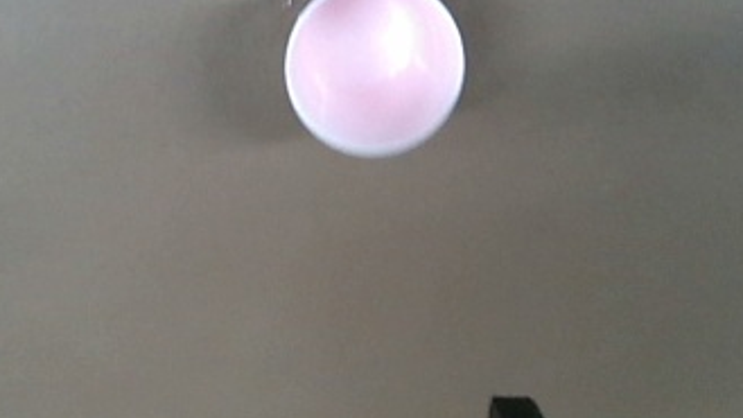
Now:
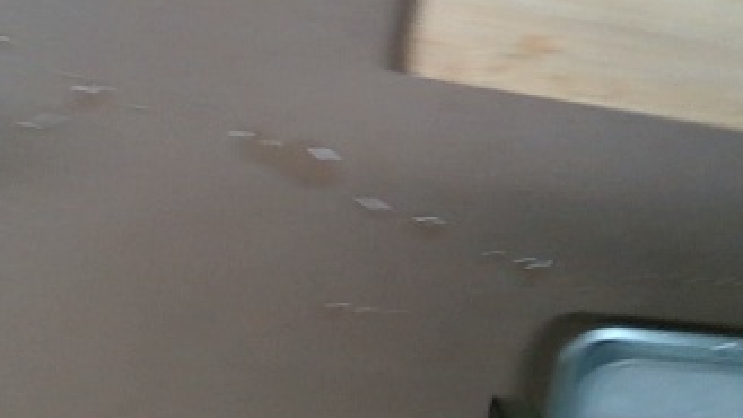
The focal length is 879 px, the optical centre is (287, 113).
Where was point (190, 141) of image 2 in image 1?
out of view
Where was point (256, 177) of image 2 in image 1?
out of view
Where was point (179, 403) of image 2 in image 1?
[671, 167]
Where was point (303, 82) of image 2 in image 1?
out of view
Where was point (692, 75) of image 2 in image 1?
out of view
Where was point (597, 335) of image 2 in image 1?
out of view
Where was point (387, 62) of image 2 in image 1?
out of view
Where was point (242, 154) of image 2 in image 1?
out of view
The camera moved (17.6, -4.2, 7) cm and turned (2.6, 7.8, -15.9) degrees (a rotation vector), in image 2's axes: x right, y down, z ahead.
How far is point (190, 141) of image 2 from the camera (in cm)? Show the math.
Match in image 1: out of view, so can't triangulate
Estimated depth: about 39.4 cm
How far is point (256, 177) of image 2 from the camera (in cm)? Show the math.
Match in image 1: out of view, so can't triangulate
Estimated depth: about 40.1 cm
